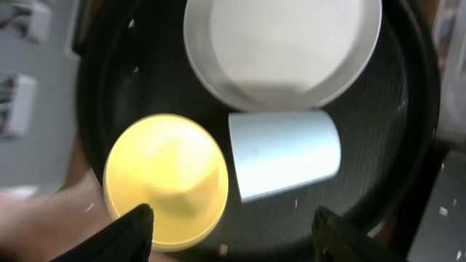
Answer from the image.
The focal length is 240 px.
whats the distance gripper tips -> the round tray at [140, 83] 0.226 meters
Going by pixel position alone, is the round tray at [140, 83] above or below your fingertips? above
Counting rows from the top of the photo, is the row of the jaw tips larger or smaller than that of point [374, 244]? smaller
